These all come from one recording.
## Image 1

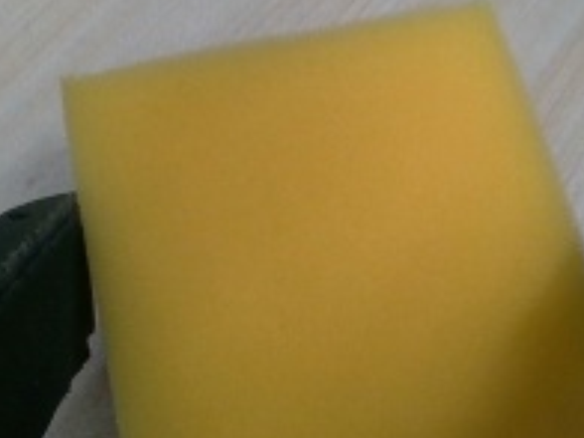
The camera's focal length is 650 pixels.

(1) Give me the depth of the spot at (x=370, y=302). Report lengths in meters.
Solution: Roughly 0.092 m from the viewpoint.
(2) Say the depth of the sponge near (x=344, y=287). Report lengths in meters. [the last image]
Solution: Roughly 0.092 m.
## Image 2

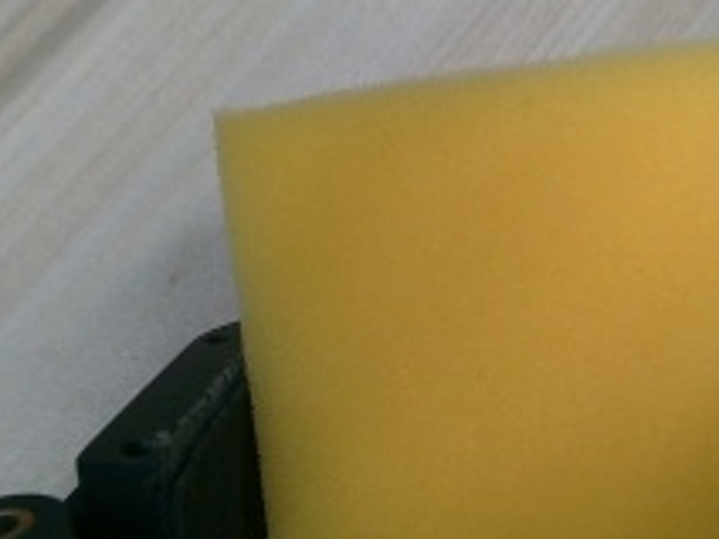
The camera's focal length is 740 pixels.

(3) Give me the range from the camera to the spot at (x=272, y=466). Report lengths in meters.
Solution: The camera is 0.080 m from the spot at (x=272, y=466).
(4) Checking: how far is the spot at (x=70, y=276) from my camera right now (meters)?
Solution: I'd estimate 0.127 m.
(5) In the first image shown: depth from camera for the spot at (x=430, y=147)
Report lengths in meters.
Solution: I'd estimate 0.099 m.
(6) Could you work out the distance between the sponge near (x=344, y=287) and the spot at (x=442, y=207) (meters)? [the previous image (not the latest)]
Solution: Close to 0.019 m.
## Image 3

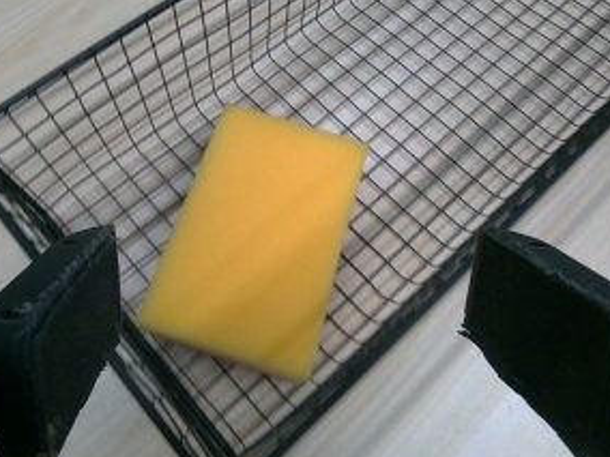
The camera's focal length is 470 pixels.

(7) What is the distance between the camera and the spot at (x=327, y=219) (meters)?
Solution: Close to 0.196 m.
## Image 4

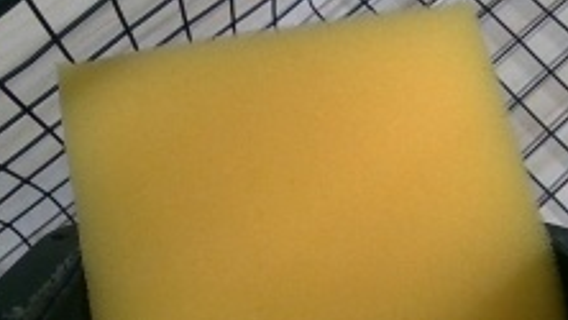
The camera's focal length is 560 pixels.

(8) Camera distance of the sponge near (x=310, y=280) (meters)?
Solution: About 0.077 m from the camera.
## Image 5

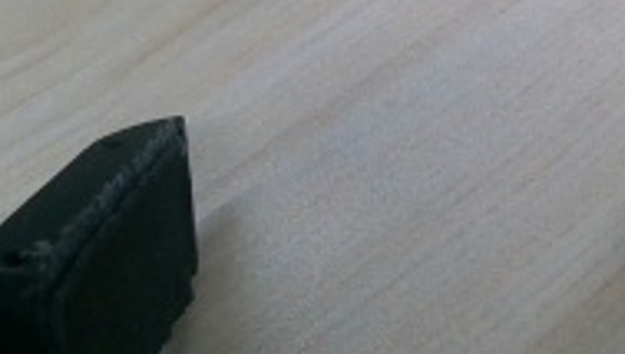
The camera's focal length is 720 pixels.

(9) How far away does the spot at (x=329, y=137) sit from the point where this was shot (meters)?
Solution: 0.115 m, roughly.
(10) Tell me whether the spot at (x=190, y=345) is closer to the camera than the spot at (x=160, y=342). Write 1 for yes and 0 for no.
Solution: 0
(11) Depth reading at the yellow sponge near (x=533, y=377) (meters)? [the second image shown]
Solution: It's about 0.075 m away.
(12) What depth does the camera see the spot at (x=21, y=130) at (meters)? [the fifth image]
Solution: 0.122 m.
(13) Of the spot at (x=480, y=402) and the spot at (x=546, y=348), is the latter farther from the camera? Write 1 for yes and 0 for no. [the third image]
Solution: 0
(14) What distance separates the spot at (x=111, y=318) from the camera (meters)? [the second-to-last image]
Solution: Around 0.074 m.
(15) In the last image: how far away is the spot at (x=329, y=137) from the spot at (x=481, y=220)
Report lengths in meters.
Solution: I get 0.027 m.
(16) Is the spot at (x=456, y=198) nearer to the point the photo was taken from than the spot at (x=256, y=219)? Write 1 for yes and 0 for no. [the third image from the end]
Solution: 0
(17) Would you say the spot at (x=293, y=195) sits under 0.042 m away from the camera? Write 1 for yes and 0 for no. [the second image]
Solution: 0
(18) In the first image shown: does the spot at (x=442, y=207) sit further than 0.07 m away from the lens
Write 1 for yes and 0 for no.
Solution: 1
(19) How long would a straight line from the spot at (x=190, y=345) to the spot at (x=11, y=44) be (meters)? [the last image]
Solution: ~0.063 m
